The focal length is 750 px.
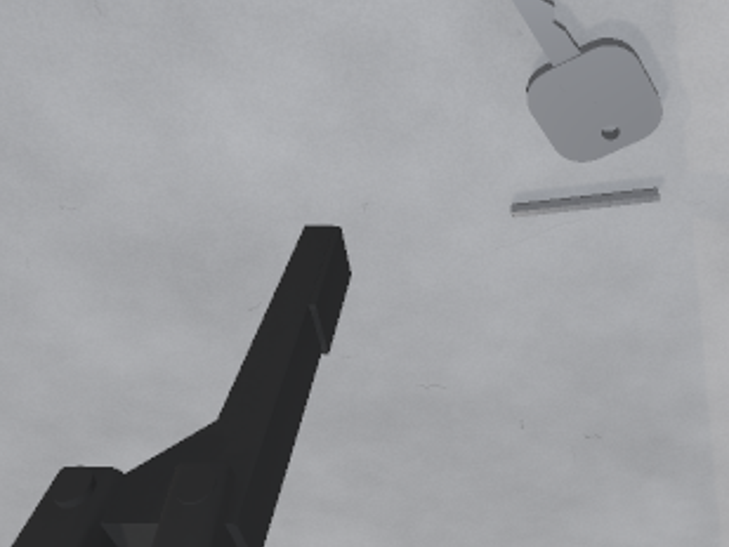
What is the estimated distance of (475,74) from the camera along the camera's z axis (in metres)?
0.152

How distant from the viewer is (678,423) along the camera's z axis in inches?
8.92

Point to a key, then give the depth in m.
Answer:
(579, 74), 0.144 m

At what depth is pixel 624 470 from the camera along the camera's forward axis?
24.7cm

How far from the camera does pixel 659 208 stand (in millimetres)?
169
